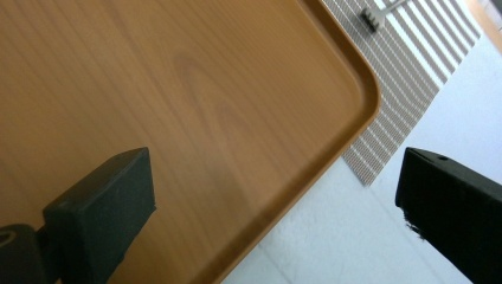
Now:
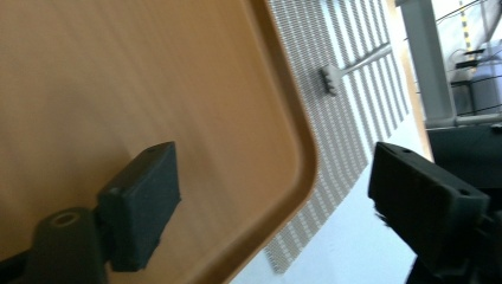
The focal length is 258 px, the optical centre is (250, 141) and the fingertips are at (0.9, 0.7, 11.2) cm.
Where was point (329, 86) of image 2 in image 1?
[374, 26]
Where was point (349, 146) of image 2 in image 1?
[411, 75]
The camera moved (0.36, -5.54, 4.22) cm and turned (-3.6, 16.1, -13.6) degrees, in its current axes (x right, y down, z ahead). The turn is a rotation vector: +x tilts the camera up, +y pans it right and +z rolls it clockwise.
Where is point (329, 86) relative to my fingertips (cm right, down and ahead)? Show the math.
Same point in image 1: (374, 26)
Lens distortion: small
Without the rotation = (374, 26) rotated by (3.6, -16.1, 13.6) degrees = (319, 41)
Shift in y = 41 − 86 = -45 px
Pixels from centre = 41 − 141 = -100 px
Depth = (focal length × move down − pixels from centre × move ahead) / shift = (258 × (-5.54) − (-100) × 4.22) / (-45) = (-1429.32 − (-422)) / (-45) = -1007.32 / (-45) = 22.4 cm
Right of the camera = (x − centre x) × depth / focal length = (329 − 250) × 22.4 / 258 = 6.9 cm
Down from the camera = (y − centre y) × depth / focal length = (86 − 141) × 22.4 / 258 = -4.8 cm
From the fingertips = (right, down, depth) − fingertips = (6.9, -4.8, 22.4) − (0.9, 0.7, 11.2) = (6.0, -5.5, 11.2) cm
If I closed now, would that point be between the fingertips? no
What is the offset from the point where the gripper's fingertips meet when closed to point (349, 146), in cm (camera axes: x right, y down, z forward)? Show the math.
Same point in image 1: (411, 75)
Lens distortion: small
Without the rotation = (411, 75) rotated by (3.6, -16.1, 13.6) degrees = (336, 94)
Shift in y = 94 − 146 = -52 px
Pixels from centre = 94 − 141 = -47 px
Depth = (focal length × move down − pixels from centre × move ahead) / shift = (258 × (-5.54) − (-47) × 4.22) / (-52) = (-1429.32 − (-198.34)) / (-52) = -1230.98 / (-52) = 23.7 cm
Right of the camera = (x − centre x) × depth / focal length = (349 − 250) × 23.7 / 258 = 9.1 cm
Down from the camera = (y − centre y) × depth / focal length = (146 − 141) × 23.7 / 258 = 0.5 cm
From the fingertips = (right, down, depth) − fingertips = (9.1, 0.5, 23.7) − (0.9, 0.7, 11.2) = (8.2, -0.2, 12.5) cm
If I closed now, would that point be between the fingertips? no
